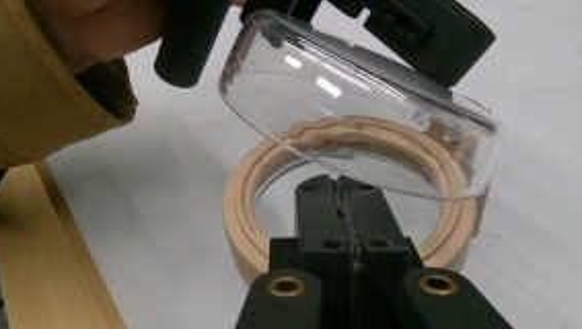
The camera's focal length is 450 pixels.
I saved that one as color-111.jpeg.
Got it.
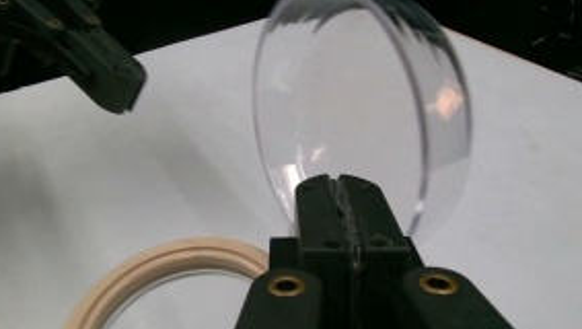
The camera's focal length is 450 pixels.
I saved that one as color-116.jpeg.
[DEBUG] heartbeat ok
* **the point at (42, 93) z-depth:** 0.44 m
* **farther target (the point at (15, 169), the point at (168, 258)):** the point at (15, 169)
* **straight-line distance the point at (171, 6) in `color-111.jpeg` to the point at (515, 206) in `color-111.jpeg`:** 0.21 m
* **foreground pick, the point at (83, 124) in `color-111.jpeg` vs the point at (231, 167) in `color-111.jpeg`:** the point at (83, 124) in `color-111.jpeg`
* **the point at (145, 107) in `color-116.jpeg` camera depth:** 0.42 m
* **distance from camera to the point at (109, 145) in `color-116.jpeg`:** 0.37 m
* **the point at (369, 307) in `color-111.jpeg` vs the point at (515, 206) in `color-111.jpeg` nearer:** the point at (369, 307) in `color-111.jpeg`
